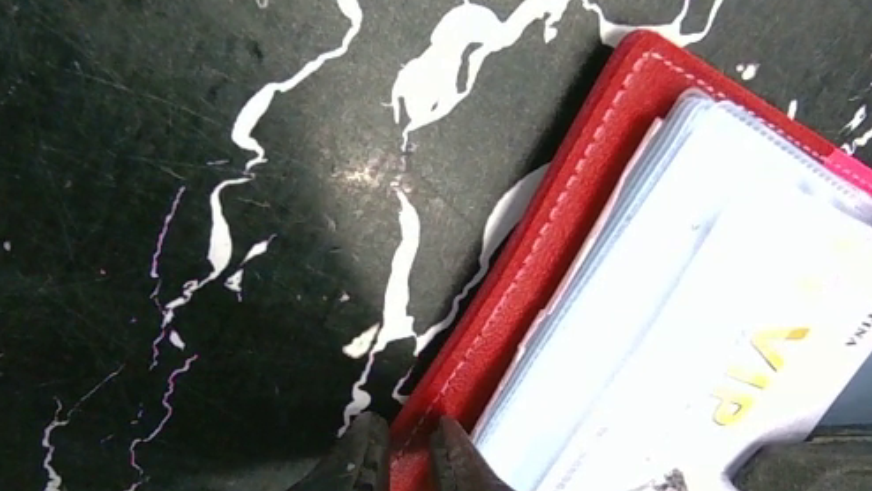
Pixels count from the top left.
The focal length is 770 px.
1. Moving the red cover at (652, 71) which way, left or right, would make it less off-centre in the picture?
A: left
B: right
A: left
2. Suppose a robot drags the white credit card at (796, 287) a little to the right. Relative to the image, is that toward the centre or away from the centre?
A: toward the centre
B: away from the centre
B: away from the centre
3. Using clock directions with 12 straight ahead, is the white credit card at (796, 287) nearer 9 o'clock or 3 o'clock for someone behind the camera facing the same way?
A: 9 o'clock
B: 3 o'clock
B: 3 o'clock
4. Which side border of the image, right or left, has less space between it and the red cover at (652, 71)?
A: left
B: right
B: right
